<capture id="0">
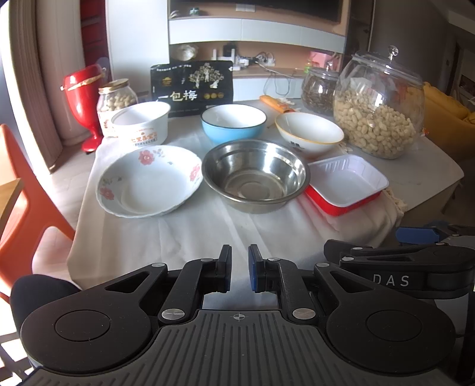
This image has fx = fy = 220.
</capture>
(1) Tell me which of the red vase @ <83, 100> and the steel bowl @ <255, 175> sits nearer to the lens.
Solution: the steel bowl
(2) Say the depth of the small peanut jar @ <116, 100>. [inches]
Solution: 18.8 inches, roughly.
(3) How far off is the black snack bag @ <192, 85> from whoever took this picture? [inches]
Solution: Approximately 22.5 inches.
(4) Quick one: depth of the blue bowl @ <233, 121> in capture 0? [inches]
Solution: Estimated at 20.2 inches.
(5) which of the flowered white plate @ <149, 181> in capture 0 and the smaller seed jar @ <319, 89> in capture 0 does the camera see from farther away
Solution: The smaller seed jar is further.
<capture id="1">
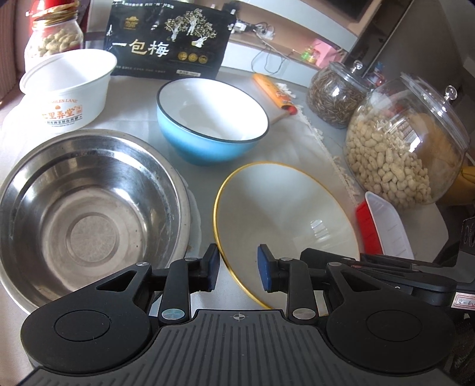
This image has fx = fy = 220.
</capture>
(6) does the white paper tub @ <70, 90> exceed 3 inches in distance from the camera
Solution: yes
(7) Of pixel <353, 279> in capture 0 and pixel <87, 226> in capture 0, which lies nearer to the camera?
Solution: Pixel <353, 279> in capture 0, I think.
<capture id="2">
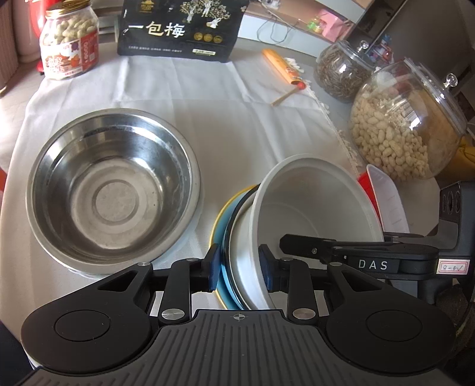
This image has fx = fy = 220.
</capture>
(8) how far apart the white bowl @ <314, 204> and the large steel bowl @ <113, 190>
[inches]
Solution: 8.3 inches
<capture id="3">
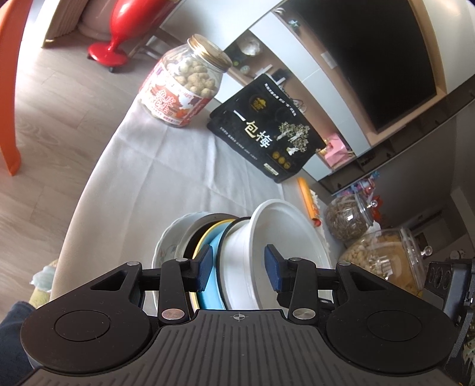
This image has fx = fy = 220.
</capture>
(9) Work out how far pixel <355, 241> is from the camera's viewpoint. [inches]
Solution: Pixel <355, 241> sits about 26.2 inches away.
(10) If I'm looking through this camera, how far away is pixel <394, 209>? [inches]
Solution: Estimated at 136.8 inches.
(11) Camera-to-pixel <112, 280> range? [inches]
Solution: Roughly 3.0 inches from the viewpoint.
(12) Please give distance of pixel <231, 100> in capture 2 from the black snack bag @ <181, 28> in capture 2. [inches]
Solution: Roughly 7.3 inches in a straight line.
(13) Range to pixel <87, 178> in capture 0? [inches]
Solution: Looks like 40.5 inches.
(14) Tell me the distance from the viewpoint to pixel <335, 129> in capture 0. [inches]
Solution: About 17.9 inches from the camera.
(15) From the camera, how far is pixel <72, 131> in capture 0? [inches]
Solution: Looks like 50.4 inches.
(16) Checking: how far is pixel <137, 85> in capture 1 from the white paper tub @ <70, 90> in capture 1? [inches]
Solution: That's roughly 7.3 inches.
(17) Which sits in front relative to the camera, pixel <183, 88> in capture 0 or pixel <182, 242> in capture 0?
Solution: Pixel <182, 242> in capture 0, by the look of it.
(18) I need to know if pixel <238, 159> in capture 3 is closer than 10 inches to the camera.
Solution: no
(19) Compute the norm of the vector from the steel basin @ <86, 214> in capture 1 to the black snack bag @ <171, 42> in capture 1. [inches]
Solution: Looks like 13.3 inches.
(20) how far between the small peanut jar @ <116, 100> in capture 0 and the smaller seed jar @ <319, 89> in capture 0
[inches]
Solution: I get 24.1 inches.
